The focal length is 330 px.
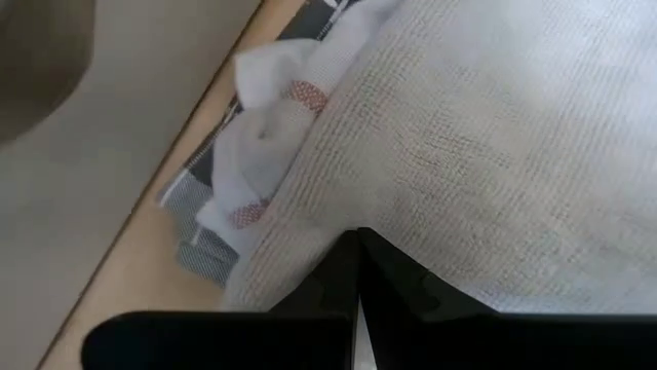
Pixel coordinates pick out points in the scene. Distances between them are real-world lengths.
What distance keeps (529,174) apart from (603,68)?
0.051m

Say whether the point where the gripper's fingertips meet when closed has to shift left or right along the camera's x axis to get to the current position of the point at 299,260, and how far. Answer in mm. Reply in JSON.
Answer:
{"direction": "left", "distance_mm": 20}

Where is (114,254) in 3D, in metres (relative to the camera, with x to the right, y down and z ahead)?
(-0.094, 0.029, 0.143)

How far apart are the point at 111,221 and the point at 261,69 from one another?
0.091 metres

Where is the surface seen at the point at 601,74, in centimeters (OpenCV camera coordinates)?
(10.2, -4.3, 12.4)

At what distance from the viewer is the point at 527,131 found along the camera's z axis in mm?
122

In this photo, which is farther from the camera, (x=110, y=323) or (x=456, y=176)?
(x=456, y=176)

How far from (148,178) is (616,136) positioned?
0.617 feet

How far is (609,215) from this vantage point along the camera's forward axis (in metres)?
0.119

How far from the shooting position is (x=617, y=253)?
11.8cm

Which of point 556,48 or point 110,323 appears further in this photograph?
point 556,48

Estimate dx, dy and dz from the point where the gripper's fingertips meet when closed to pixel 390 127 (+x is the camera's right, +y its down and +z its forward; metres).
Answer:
(0.010, -0.040, 0.006)

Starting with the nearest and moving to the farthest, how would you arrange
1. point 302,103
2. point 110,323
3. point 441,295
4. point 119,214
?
point 110,323 → point 441,295 → point 302,103 → point 119,214

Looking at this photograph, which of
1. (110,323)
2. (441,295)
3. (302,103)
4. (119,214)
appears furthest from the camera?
(119,214)

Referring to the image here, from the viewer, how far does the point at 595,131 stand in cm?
12.2

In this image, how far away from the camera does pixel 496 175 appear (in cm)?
11.8

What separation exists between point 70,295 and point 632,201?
0.222 m

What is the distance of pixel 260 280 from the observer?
10.4cm

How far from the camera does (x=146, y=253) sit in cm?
14.3

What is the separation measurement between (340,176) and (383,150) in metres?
0.018

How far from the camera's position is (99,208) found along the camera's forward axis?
0.437 ft

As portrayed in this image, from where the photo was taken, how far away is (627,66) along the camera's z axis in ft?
0.406

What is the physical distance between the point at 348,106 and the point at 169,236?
0.095 m

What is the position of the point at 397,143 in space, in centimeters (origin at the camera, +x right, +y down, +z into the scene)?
(2.3, -1.6, 11.6)

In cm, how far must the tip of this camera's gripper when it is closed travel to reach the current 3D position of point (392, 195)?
2.1

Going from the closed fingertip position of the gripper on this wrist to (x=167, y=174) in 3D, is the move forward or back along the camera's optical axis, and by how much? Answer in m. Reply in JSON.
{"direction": "forward", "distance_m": 0.037}

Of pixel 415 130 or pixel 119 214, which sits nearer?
pixel 415 130
